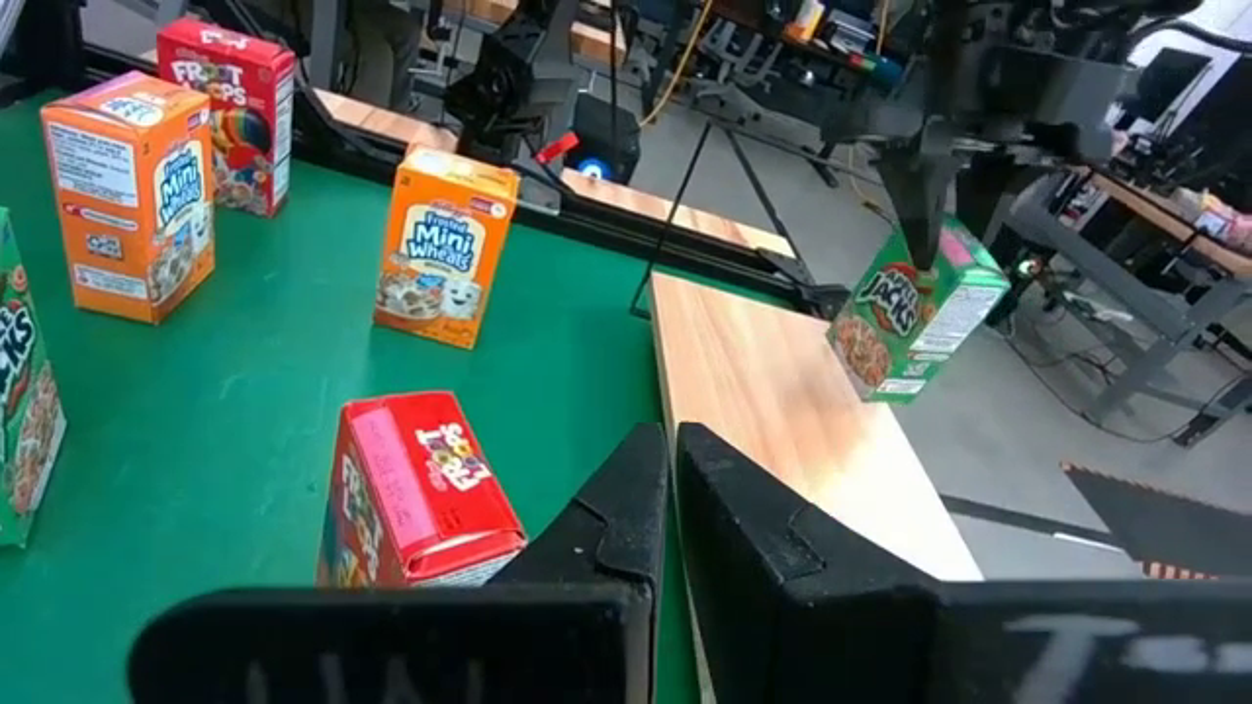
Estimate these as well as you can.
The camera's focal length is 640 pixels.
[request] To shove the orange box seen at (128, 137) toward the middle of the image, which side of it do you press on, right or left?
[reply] left
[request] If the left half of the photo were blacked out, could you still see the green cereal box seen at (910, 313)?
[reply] yes
